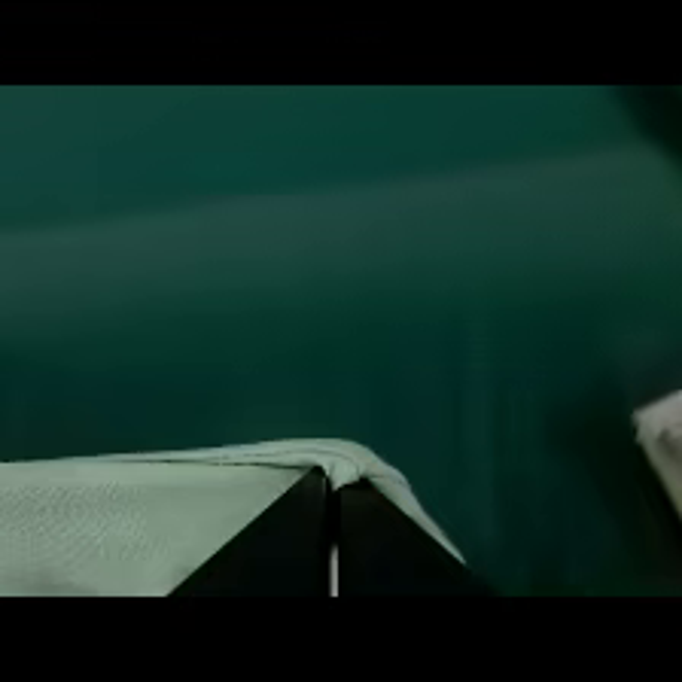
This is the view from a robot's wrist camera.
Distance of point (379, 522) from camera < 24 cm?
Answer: Yes
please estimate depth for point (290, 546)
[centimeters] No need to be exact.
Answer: 12 cm
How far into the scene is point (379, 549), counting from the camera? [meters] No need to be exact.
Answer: 0.12 m
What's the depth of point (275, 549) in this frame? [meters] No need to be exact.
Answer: 0.12 m
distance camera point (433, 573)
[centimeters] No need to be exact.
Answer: 11 cm
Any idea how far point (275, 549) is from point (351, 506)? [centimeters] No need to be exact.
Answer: 3 cm
